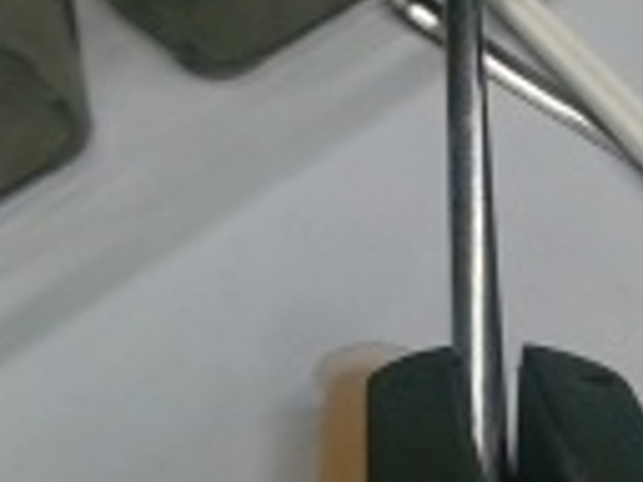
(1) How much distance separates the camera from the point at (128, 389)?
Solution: That's 19.6 cm.
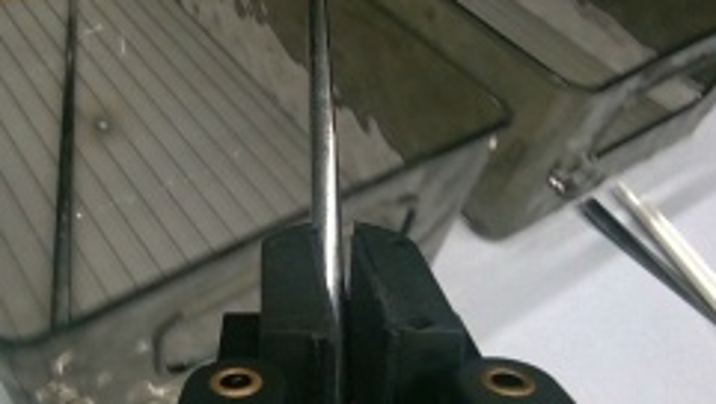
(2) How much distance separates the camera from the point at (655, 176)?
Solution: That's 31.6 cm.
